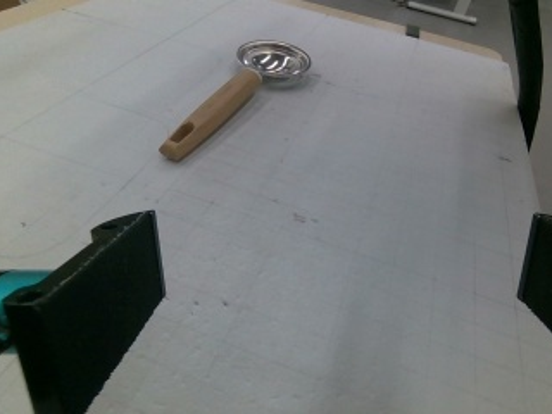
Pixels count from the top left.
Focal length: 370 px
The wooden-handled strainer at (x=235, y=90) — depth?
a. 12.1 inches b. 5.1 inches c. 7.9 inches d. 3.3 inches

a

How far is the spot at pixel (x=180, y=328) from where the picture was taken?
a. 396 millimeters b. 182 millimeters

b

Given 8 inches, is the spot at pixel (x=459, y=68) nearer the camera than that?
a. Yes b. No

b

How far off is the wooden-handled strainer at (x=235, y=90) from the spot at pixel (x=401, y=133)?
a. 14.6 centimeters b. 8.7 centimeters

a

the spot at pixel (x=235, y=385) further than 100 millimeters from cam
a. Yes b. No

a

